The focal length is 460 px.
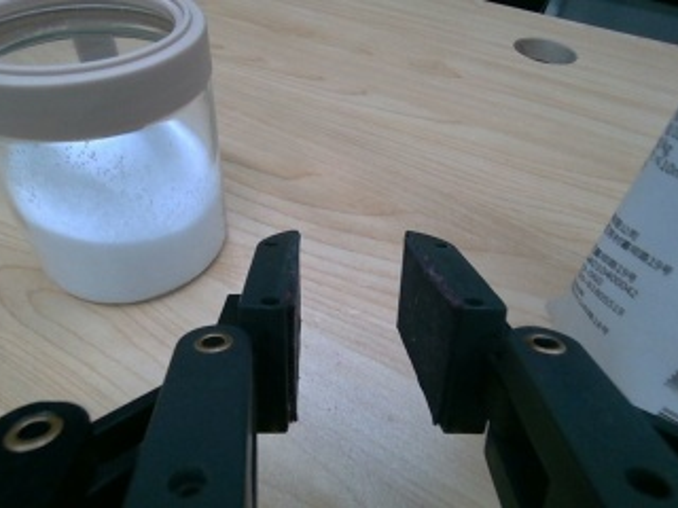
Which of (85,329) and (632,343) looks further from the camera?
(85,329)

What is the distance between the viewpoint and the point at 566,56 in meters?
0.372

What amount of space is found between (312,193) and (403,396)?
111 millimetres

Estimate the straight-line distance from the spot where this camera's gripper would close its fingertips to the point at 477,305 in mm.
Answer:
42

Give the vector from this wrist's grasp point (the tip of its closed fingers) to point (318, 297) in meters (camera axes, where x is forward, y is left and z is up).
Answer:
(0.073, 0.011, -0.011)

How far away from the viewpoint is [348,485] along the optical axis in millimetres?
138

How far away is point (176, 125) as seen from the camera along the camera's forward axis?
136 millimetres

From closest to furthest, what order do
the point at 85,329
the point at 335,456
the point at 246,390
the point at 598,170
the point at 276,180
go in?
the point at 246,390 < the point at 335,456 < the point at 85,329 < the point at 276,180 < the point at 598,170

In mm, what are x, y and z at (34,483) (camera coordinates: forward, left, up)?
(48, 33, -25)

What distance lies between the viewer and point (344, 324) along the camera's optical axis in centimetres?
17.8

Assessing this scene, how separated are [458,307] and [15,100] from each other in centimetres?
11.5

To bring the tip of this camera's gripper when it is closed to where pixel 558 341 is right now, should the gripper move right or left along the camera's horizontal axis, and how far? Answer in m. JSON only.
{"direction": "right", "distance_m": 0.031}

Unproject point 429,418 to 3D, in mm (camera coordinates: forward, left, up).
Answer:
(155, -30, -55)

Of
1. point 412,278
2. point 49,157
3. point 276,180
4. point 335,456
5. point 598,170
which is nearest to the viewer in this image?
point 412,278

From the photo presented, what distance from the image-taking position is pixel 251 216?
21.4 centimetres

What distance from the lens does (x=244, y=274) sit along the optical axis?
0.190 m

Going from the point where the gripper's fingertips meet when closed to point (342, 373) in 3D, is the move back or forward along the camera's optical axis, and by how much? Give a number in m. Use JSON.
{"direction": "forward", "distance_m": 0.051}

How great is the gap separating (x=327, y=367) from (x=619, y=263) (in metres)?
0.096

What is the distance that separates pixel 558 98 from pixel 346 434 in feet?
0.924

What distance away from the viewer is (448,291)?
8.0cm

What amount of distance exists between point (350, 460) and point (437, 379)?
2.97 inches

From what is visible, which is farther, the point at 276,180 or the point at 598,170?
the point at 598,170

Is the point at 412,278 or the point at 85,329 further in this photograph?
the point at 85,329

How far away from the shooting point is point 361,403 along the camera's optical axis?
15.7 centimetres

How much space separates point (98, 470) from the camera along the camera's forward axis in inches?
2.37

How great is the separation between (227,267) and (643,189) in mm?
144

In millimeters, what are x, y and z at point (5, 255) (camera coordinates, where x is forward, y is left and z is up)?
(185, 140, 0)
